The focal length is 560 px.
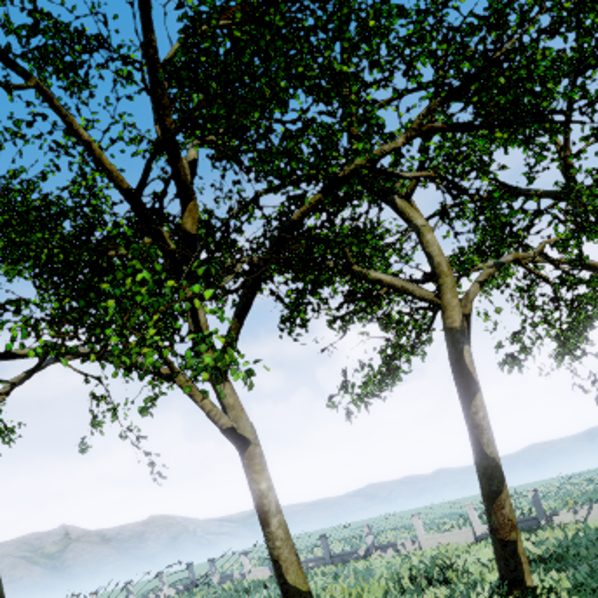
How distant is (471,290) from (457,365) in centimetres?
351

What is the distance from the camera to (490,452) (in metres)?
18.1

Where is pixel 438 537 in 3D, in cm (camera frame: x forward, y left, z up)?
(3193, -783, -1382)

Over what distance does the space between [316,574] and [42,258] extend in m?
24.3

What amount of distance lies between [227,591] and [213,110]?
98.3 ft

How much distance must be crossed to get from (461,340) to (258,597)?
18.3 m

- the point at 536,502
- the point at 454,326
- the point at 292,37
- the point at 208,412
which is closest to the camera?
the point at 208,412

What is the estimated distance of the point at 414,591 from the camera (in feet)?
63.6

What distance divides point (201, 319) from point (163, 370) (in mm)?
1785

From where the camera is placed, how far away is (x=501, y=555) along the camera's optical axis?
17.3m

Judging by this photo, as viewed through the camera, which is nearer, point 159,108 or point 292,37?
point 159,108

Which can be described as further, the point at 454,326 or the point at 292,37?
the point at 454,326

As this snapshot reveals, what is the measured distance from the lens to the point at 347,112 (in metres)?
16.2

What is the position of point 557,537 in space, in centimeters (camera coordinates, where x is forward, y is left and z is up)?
(2362, -1043, -996)

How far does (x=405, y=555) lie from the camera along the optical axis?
105ft

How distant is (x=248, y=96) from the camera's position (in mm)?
11893

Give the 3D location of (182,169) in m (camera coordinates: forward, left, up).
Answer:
(14.79, 3.14, 3.26)

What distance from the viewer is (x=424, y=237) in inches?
825

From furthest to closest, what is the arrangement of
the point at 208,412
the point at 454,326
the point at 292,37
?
the point at 454,326
the point at 292,37
the point at 208,412

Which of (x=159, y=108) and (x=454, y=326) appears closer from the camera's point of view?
(x=159, y=108)

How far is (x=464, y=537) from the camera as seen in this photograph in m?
31.3

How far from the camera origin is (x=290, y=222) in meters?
13.8

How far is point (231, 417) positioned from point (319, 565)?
85.0ft
